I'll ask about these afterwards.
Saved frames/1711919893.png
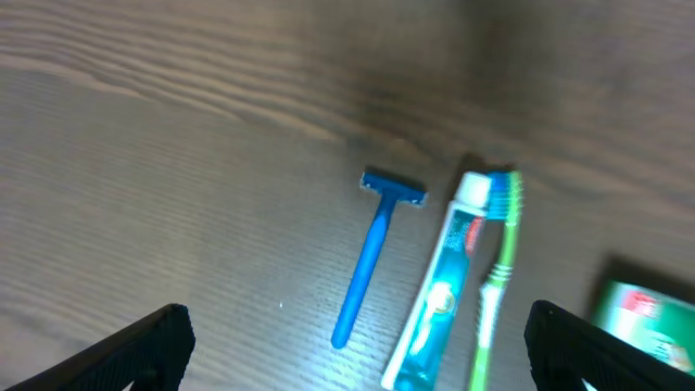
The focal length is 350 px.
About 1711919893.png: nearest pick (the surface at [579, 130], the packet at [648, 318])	The packet at [648, 318].
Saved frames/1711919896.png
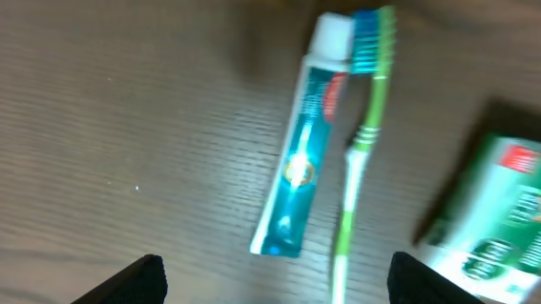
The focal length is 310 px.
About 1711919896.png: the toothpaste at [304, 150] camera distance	161 mm.
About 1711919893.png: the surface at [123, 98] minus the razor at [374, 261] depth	35 mm.
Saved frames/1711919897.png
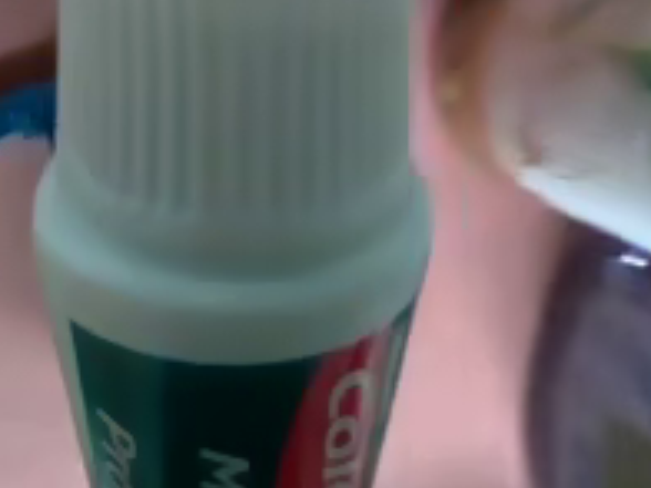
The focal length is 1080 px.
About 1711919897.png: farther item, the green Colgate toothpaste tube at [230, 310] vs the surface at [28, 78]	The surface at [28, 78].
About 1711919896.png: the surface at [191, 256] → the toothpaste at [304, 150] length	117 mm.
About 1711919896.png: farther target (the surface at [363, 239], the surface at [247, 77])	The surface at [363, 239].
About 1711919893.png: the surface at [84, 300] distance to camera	266 mm.
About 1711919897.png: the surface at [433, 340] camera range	228 mm.
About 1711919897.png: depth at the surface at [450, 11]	215 mm.
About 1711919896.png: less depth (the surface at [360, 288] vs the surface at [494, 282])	The surface at [494, 282].
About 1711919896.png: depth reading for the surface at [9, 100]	188 mm.
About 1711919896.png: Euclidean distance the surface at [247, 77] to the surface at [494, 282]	174 mm.
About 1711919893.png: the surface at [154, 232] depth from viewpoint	258 mm.
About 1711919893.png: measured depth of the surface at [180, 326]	89 mm.
